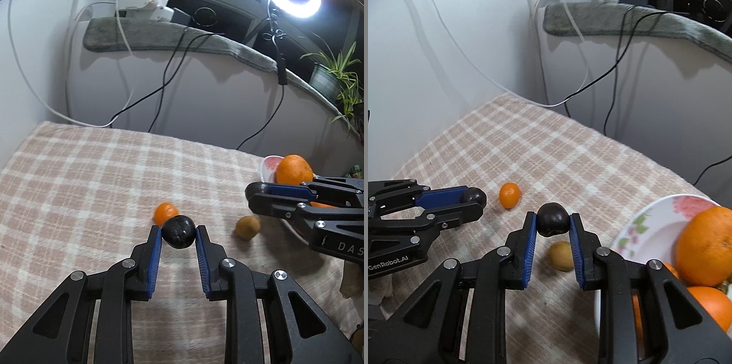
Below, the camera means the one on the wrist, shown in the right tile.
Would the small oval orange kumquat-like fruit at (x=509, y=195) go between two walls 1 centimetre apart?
Nope.
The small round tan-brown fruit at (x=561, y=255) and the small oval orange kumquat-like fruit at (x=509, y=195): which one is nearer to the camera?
Looks like the small round tan-brown fruit.
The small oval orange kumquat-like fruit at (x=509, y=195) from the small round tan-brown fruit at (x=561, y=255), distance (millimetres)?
Roughly 86 millimetres in a straight line.
